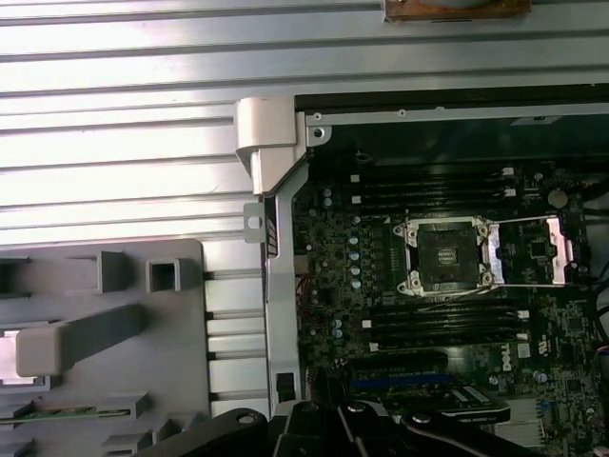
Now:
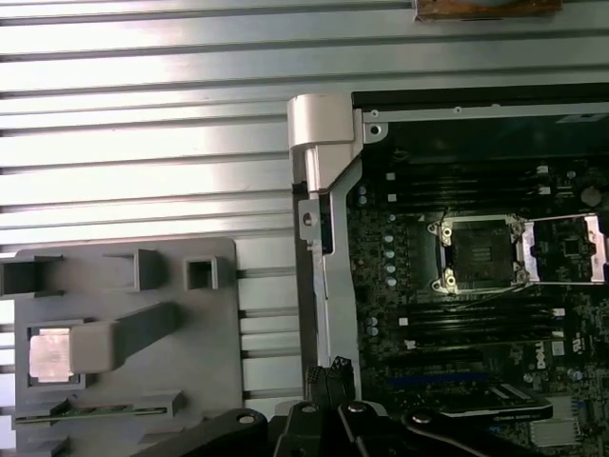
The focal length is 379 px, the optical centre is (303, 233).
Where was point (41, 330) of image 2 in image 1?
[6, 332]
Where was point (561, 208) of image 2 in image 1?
[528, 210]
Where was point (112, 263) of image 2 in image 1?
[80, 264]
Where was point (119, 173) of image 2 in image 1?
[87, 175]
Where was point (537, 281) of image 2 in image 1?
[502, 283]
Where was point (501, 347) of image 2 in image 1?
[467, 350]
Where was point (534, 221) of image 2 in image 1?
[499, 223]
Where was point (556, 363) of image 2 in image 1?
[521, 365]
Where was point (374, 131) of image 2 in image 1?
[317, 134]
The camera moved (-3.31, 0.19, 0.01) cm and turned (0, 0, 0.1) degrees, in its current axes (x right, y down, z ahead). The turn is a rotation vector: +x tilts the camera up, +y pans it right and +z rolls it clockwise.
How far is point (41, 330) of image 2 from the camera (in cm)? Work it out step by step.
Same point in image 1: (6, 332)
Lens distortion: small
With the camera's turn undone = (6, 332) rotated by (0, 0, -0.1) degrees = (6, 333)
Shift in x = 6 − 41 = -35 px
Pixels from centre = 6 − 303 = -297 px
Depth = (focal length × move right − pixels from centre × move ahead) / shift = (379 × (-3.31) − (-297) × 0.01) / (-35) = (-1254.49 − (-2.97)) / (-35) = -1251.52 / (-35) = 35.8 cm
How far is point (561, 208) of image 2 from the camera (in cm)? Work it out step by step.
Same point in image 1: (528, 210)
Lens distortion: small
With the camera's turn undone = (528, 210) rotated by (0, 0, -0.1) degrees = (528, 210)
Shift in x = 528 − 561 = -33 px
Pixels from centre = 528 − 303 = 225 px
Depth = (focal length × move right − pixels from centre × move ahead) / shift = (379 × (-3.31) − 225 × 0.01) / (-33) = (-1254.49 − 2.25) / (-33) = -1256.74 / (-33) = 38.1 cm
